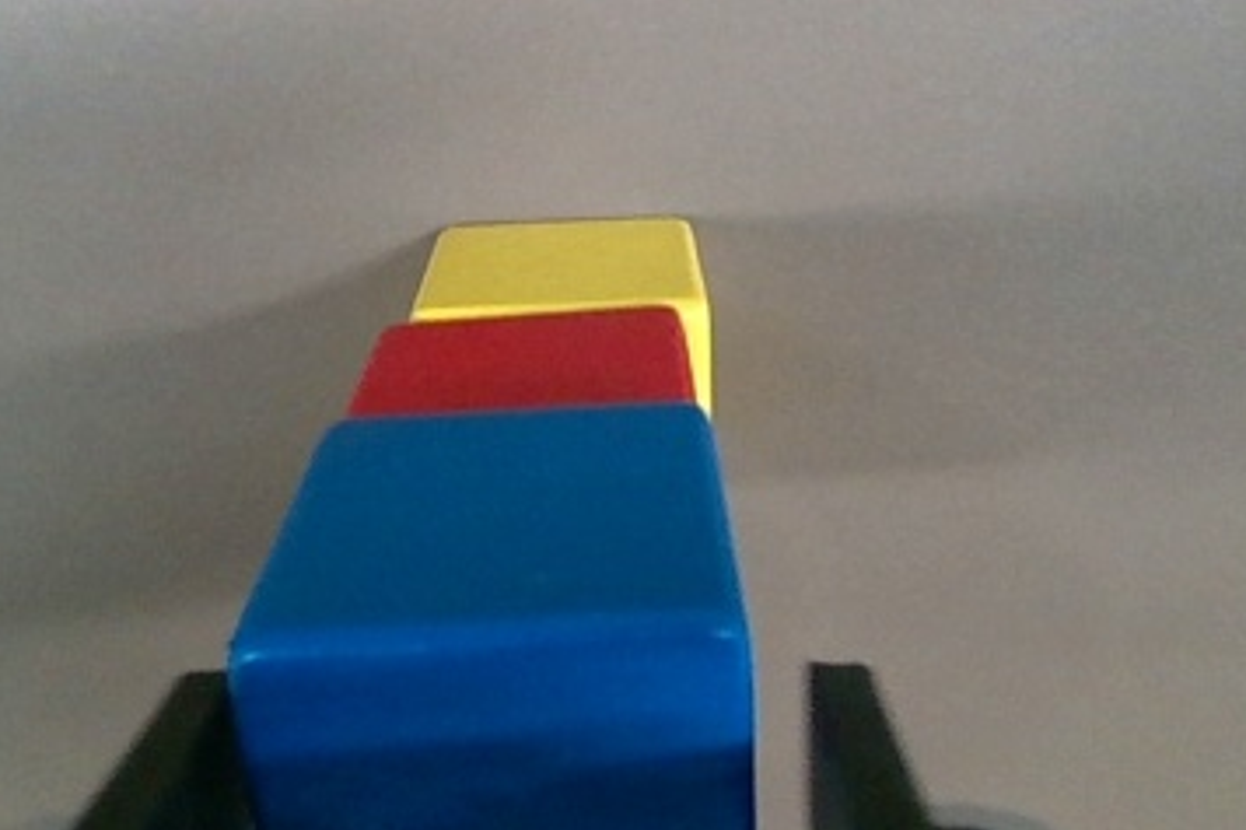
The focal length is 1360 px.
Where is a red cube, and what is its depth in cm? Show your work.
Location: (526, 365)
Opposite edges: (366, 370), (688, 353)
Apparent size = √((688 - 366)² + (370 - 353)²) = 322 px
True size ≈ 4.7 cm
Distance = focal length × true size / apparent size = 1360 × 4.7 / 322 = 19.9 cm
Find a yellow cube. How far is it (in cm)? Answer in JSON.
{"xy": [561, 267], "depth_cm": 23.9}
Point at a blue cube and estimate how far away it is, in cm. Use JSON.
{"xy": [498, 733], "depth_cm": 13.0}
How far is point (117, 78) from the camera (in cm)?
25.7
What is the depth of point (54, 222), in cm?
26.5
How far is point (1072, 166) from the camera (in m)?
0.264
